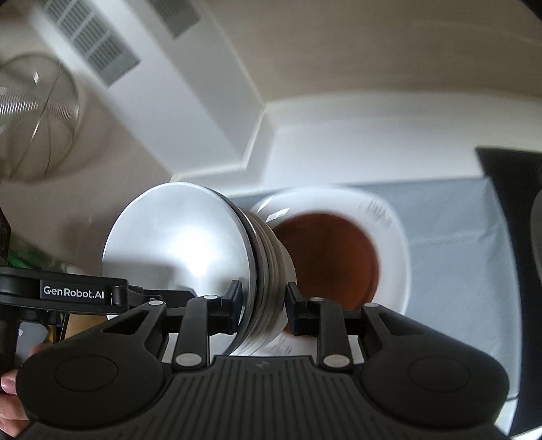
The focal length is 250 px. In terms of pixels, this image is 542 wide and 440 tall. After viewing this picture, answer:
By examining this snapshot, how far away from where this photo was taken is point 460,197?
0.252 m

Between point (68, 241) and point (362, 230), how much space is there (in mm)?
358

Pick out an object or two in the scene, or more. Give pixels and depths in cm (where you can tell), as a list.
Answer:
- wire-mesh strainer (34, 112)
- smaller dish (332, 257)
- white plate (390, 237): 25.8 cm
- slatted vent (88, 44): 19.5 cm

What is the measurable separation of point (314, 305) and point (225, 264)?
97 millimetres

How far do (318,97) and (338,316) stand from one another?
1.331 feet

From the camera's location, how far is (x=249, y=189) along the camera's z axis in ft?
1.330

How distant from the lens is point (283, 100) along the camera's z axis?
1.362 feet

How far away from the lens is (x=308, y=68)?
0.346m

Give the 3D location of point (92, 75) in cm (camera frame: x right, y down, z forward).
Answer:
(-23.4, -20.9, 23.9)

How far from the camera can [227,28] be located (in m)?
0.280

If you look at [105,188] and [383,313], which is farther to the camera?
[105,188]

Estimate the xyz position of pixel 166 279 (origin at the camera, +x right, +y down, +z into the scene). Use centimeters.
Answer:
(-7.5, 4.2, 18.5)

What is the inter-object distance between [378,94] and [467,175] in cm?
19.4

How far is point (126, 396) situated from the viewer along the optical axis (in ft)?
0.126

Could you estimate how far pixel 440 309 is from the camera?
213mm

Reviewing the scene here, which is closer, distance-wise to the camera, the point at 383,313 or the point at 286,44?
the point at 383,313

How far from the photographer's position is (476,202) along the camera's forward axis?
0.238m

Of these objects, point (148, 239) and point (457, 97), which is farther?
point (457, 97)
